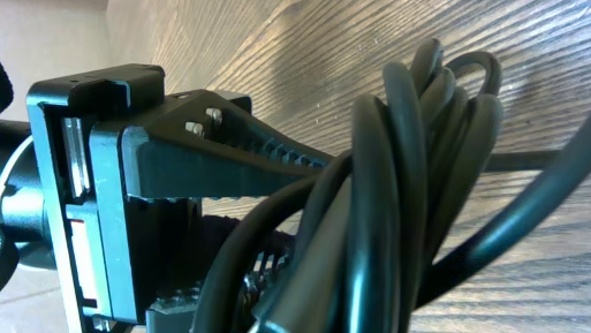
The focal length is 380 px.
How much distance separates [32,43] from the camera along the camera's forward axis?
78.6 cm

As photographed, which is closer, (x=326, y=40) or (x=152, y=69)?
(x=152, y=69)

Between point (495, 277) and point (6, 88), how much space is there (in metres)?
0.225

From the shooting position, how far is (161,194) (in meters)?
0.112

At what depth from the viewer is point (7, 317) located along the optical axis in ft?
2.268

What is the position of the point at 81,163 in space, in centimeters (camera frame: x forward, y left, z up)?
(11.1, 6.3, 0.1)

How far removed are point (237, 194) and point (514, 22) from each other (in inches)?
5.05

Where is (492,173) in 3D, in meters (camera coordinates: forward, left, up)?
(0.164, -0.087, -0.003)

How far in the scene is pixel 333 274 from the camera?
60 mm

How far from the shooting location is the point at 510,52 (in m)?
0.150

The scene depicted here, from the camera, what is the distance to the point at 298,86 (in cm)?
27.4

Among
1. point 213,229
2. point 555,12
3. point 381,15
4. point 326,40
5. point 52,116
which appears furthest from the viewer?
point 326,40

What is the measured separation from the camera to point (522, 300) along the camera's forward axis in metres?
0.160

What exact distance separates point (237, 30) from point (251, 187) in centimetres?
26.2

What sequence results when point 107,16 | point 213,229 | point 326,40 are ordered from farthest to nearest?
point 107,16 > point 326,40 > point 213,229

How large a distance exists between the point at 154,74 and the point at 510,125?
14.5 cm

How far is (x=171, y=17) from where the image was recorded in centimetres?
49.1

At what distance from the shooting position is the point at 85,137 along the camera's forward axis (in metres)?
0.109

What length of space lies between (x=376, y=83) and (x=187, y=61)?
0.319 meters

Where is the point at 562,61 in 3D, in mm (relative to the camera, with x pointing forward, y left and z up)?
(135, -99, 39)

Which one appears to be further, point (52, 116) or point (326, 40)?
point (326, 40)

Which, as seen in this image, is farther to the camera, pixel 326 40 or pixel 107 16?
pixel 107 16

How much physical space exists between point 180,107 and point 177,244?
57 mm
